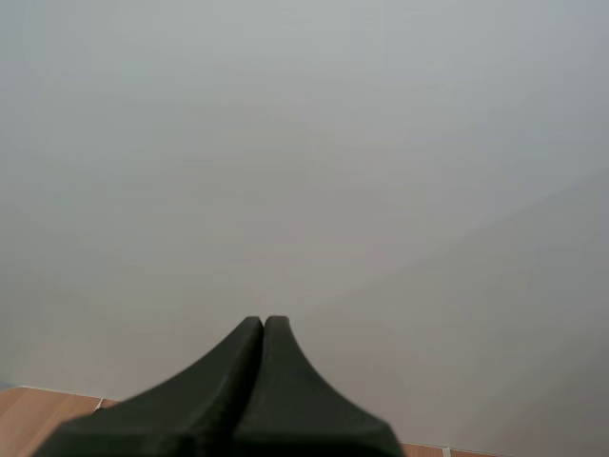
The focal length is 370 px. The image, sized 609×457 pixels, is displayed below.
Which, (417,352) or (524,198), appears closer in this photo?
(524,198)

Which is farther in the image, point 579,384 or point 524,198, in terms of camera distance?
point 579,384

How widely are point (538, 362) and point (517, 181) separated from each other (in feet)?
0.888

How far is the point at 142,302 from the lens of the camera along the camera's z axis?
1.745 ft

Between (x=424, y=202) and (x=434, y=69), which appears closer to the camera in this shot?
(x=434, y=69)

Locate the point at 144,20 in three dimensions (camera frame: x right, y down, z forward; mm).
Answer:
(-144, -187, 324)

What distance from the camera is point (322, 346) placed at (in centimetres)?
52.5

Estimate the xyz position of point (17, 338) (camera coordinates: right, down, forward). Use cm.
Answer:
(-50.2, 18.5, 63.5)

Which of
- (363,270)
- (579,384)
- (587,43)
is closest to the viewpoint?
(587,43)

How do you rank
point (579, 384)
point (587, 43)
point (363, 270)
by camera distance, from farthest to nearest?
1. point (579, 384)
2. point (363, 270)
3. point (587, 43)

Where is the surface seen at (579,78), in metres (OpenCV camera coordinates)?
(0.227, -0.128, 0.306)

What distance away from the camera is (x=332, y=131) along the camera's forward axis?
356mm

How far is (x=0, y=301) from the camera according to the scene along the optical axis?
0.583m

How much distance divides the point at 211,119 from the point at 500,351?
454mm

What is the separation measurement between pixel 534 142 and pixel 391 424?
0.483 meters

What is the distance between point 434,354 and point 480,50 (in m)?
0.374

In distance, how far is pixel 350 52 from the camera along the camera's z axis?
0.317 metres

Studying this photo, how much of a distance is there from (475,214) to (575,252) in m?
0.118

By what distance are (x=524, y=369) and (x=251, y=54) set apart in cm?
51.1

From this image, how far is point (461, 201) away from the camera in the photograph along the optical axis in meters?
0.377

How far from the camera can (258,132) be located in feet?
1.200

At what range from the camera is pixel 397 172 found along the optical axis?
1.211 ft

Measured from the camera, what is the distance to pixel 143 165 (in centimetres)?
40.4
